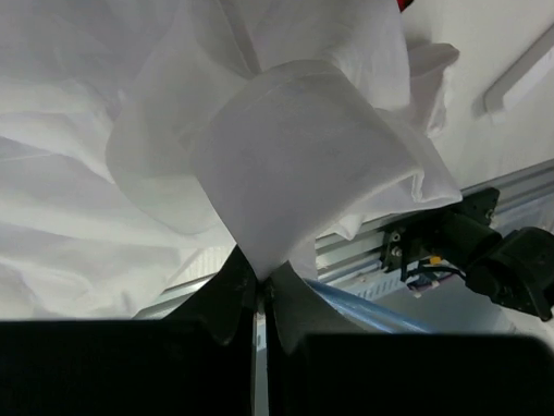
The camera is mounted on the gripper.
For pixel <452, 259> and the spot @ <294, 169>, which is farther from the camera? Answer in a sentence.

Between pixel <452, 259> and the spot @ <294, 169>, the more distant from the lens is pixel <452, 259>.

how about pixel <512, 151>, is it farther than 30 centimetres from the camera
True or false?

true

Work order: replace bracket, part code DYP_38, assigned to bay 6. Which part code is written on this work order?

The part code is DYP_38.

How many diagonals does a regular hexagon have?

A regular hexagon has nine diagonals.

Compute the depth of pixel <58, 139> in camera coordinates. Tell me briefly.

The distance from the camera to pixel <58, 139> is 25.7 centimetres.

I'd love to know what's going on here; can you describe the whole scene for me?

A dark gripper reaches in from the bottom of the picture and its tips meet at a folded piece of white fabric. More rumpled white fabric spreads over the left side on a pale surface. On the right, a black mechanical device is mounted by a metal rail.

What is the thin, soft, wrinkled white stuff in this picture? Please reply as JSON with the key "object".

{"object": "white cloth"}

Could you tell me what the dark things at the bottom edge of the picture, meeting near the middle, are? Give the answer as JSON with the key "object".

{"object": "gripper fingers"}

